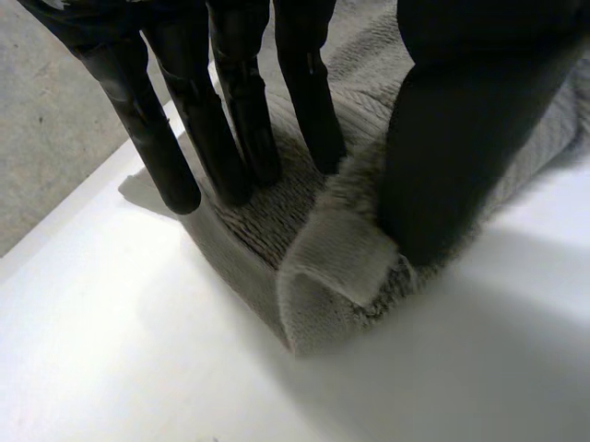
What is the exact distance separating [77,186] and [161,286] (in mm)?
318

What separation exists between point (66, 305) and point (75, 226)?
144mm

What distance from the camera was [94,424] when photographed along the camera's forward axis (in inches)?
11.57

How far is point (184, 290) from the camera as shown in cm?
35.2

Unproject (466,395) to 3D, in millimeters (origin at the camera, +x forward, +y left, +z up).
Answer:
(217, -103, -104)

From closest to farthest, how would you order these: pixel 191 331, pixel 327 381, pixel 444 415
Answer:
1. pixel 444 415
2. pixel 327 381
3. pixel 191 331

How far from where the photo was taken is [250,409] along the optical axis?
25.7 cm

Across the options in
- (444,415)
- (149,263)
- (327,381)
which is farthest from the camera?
(149,263)

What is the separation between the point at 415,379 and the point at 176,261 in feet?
0.852

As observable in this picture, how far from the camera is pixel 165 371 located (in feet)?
0.991

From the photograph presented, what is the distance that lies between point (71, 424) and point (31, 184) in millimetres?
388

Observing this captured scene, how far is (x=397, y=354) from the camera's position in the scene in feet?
0.803

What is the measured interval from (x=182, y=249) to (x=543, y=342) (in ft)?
1.071

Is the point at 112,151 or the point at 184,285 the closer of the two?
the point at 184,285

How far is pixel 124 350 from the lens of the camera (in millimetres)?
332

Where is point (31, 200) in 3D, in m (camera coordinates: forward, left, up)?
(0.543, 0.400, 0.036)

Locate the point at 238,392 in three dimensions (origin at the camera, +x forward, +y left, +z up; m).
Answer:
(0.268, 0.043, -0.126)

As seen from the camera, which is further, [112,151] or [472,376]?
[112,151]

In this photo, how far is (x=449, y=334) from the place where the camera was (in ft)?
0.791

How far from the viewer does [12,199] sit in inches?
20.85

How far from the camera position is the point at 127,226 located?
0.454 metres

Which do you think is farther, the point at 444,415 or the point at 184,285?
the point at 184,285

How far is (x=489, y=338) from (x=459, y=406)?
0.047 metres
